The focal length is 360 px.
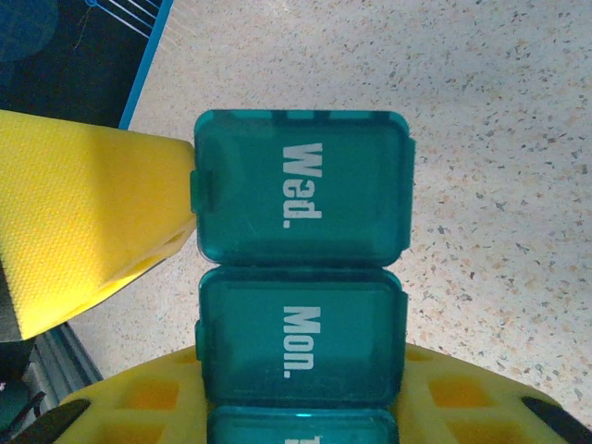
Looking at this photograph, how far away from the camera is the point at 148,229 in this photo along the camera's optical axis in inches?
2.91

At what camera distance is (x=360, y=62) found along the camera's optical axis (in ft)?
0.893

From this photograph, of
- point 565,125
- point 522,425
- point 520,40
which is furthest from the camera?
point 520,40

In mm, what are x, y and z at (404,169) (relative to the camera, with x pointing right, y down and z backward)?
(20, -10, -67)

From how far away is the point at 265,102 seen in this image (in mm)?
339

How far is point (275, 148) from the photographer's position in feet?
0.216

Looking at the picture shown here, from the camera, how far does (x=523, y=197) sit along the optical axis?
177 mm

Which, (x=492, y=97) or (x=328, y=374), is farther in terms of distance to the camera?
(x=492, y=97)

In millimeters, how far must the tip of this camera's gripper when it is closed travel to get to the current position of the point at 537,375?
125

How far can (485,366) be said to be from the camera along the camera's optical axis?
17.0 cm

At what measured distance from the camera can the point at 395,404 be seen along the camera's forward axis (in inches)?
2.94

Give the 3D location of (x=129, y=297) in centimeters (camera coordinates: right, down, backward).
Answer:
(-19.7, 8.4, -42.2)

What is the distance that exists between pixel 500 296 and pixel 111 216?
0.171m

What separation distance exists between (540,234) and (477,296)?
0.041 metres

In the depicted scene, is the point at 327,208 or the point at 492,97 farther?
the point at 492,97

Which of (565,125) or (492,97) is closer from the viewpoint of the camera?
(565,125)

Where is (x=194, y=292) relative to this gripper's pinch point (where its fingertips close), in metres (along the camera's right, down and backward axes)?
(-0.097, 0.028, -0.244)

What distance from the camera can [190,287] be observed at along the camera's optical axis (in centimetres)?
34.5

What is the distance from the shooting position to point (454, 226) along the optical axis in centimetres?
19.5

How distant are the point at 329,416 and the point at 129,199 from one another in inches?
2.31

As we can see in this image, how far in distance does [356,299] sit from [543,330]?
13.7cm

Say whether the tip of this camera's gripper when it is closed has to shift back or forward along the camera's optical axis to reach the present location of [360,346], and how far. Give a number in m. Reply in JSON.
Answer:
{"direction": "back", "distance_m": 0.024}

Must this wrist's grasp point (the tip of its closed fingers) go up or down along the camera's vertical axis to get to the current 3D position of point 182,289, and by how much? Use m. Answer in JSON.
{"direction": "down", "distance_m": 0.027}

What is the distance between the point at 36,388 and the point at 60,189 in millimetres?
643

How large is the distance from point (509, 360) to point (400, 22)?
22.7 centimetres

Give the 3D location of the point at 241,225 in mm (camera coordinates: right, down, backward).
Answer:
(-10, 0, -68)

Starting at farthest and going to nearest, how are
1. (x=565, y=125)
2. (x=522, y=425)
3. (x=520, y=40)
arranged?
1. (x=520, y=40)
2. (x=565, y=125)
3. (x=522, y=425)
